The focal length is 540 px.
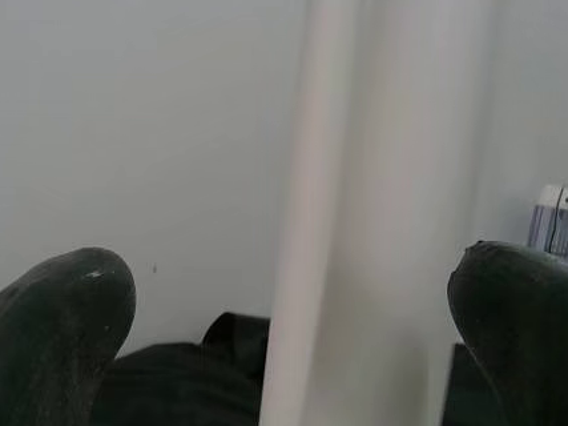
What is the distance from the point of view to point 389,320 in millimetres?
112

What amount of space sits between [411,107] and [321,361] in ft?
0.185

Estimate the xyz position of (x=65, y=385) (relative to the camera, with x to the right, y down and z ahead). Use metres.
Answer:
(-0.029, 0.023, 0.070)

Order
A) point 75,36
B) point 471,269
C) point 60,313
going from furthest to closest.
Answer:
point 75,36 > point 471,269 > point 60,313

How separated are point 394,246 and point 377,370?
26 millimetres

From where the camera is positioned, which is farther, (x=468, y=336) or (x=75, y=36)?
(x=75, y=36)

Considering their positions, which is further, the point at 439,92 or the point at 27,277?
the point at 439,92

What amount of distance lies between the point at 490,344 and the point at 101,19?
1.697 feet

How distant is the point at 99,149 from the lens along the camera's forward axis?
53.9 centimetres

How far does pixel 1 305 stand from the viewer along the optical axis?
6.9 cm

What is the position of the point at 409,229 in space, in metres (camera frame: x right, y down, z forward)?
(0.026, 0.003, 0.114)

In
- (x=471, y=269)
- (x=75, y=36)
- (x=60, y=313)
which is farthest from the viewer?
(x=75, y=36)

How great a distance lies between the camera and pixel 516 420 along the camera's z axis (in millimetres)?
83

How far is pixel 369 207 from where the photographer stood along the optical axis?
0.115 metres

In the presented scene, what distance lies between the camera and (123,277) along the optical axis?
94 millimetres

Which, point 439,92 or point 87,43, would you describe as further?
point 87,43

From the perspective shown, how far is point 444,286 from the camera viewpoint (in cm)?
11.4

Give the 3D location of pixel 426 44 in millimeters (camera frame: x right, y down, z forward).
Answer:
(29, -35, 115)

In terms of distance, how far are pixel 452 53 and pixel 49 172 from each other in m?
0.471

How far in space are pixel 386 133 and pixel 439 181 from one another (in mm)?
15

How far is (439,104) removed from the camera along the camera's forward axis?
116mm

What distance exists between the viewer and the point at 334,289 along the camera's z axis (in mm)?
114
